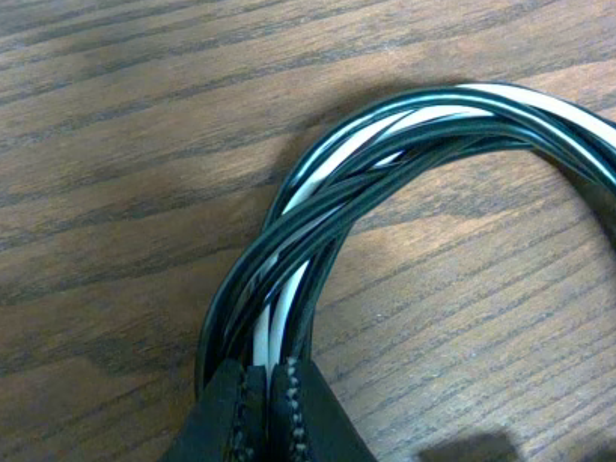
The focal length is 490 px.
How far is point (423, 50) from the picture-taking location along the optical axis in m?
0.141

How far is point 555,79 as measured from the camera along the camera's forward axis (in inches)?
5.79

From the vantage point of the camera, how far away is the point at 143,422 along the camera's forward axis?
0.338 feet

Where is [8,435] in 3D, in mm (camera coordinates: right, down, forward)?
(-62, 42, 97)

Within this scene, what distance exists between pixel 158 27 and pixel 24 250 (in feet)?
0.219

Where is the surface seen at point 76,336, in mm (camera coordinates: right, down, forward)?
(-51, 23, 104)

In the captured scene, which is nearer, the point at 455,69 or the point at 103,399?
the point at 103,399

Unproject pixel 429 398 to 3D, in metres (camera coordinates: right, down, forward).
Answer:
(0.028, 0.039, 0.117)

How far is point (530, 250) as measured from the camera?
5.18 inches

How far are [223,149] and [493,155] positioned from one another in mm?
73

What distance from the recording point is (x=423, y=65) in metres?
0.139

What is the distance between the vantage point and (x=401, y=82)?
0.448 feet

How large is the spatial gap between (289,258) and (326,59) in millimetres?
59

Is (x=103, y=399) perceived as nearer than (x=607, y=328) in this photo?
Yes

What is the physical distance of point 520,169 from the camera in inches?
5.39

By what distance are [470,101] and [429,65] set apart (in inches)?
0.87

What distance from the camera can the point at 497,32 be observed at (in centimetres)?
14.7

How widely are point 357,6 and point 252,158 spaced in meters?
0.057

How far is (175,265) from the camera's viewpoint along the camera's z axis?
11.2 centimetres

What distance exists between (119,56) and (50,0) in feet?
0.082
